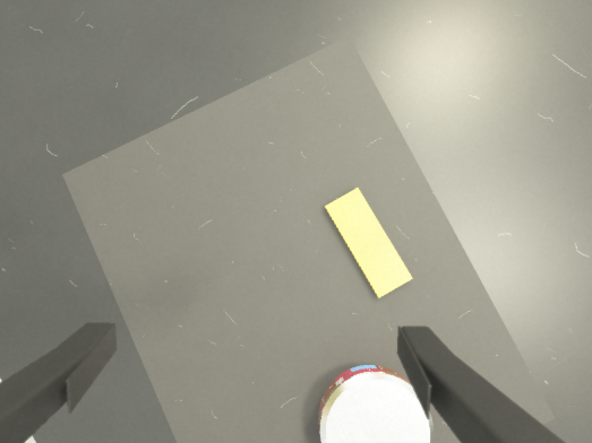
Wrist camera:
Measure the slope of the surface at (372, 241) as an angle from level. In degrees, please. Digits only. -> 0
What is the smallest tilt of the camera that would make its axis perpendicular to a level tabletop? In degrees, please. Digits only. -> 3
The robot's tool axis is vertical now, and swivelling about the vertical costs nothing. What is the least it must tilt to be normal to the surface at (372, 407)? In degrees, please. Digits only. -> 0
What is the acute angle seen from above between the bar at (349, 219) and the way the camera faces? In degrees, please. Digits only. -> 27
